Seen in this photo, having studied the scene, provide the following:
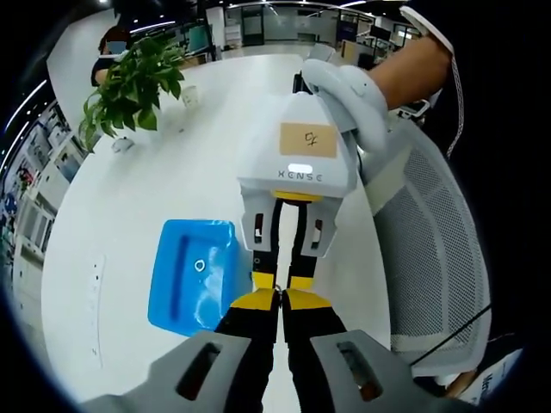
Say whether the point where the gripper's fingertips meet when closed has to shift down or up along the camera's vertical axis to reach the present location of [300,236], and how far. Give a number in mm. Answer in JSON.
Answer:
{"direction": "up", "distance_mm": 32}

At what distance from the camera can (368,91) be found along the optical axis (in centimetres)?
6.6

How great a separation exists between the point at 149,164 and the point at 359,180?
0.540 m

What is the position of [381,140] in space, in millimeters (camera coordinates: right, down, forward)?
(54, -34, 80)

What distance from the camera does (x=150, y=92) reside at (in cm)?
32.8

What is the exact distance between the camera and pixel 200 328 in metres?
0.207

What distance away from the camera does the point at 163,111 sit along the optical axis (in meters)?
0.598

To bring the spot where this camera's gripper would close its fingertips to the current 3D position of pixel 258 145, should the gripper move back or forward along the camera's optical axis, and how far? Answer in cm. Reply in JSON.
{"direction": "back", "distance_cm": 3.5}

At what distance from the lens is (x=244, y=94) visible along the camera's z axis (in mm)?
601

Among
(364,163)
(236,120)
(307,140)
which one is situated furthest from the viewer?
(236,120)

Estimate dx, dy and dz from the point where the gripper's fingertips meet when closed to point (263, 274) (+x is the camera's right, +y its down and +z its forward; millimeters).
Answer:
(-18, 5, 45)

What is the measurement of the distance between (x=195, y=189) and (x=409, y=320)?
1.590ft

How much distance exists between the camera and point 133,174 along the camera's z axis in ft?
1.286

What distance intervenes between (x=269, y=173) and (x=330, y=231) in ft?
0.306

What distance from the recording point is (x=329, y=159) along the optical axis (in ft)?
0.256

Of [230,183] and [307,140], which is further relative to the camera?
[230,183]

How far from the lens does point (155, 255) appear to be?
27.2 cm

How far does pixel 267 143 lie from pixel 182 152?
1.432 feet

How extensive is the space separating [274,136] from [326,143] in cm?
2.4

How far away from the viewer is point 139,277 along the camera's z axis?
0.246 m

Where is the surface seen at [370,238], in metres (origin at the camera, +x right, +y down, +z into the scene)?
(0.160, 0.056, 0.286)

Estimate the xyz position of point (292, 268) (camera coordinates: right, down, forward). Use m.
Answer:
(0.012, 0.057, 0.159)

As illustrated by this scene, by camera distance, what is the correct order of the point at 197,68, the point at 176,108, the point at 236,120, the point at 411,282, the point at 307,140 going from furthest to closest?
the point at 197,68 → the point at 176,108 → the point at 236,120 → the point at 411,282 → the point at 307,140

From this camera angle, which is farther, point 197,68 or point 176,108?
point 197,68

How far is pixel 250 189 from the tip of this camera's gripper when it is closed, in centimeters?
8.2

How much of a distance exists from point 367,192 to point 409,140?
15.9cm

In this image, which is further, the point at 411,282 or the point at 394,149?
the point at 394,149
